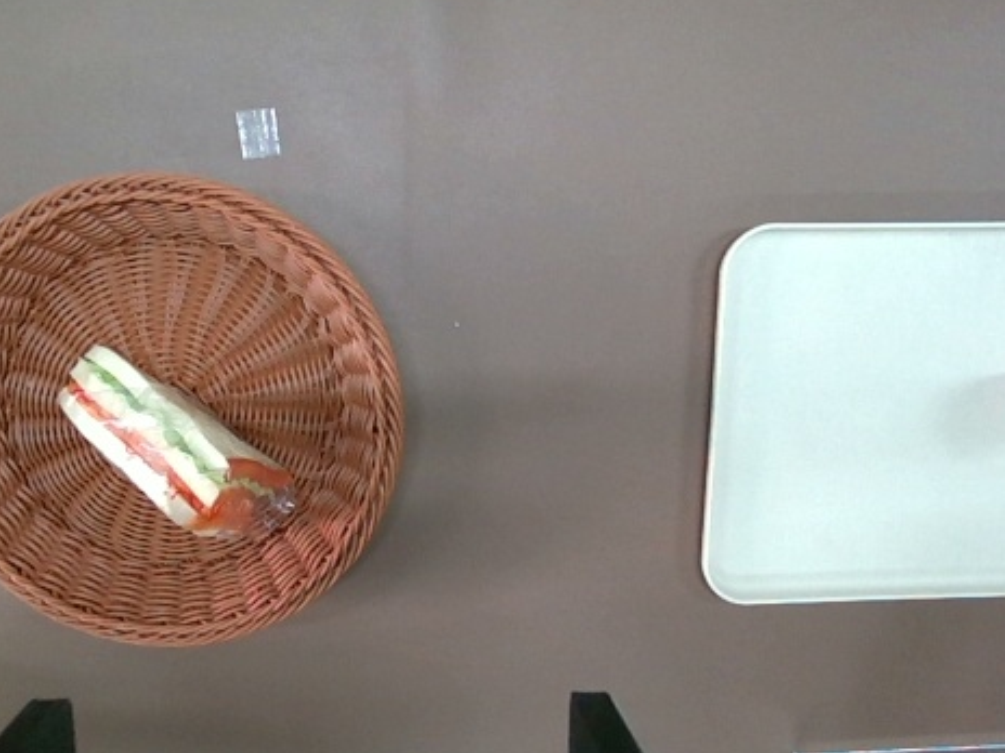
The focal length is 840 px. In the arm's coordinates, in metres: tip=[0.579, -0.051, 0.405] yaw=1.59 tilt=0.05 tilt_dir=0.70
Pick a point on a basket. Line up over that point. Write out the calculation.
Basket: at (5, 542)
Going straight down, the gripper lands at: (338, 361)
Gap right in the picture ≈ -0.214 m
Gap up in the picture ≈ -0.110 m
Picture right, in the arm's axes = (cos(yaw), sin(yaw)) = (cos(1.59), sin(1.59)) = (-0.019, 1.000)
Picture up, in the arm's axes = (-sin(yaw), cos(yaw)) = (-1.000, -0.019)
Move = gap right · picture right + gap up · picture up = -0.214 · (-0.019, 1.000) + (-0.110) · (-1.000, -0.019) = (0.114, -0.212) m
Target = tip + move = (0.579, -0.051) + (0.114, -0.212) = (0.693, -0.263) m
Length of the move = √(0.114² + (-0.212)²) = 0.241 m
Lined up before the move (within 0.02 m)? 0.241 ≥ 0.02, so no
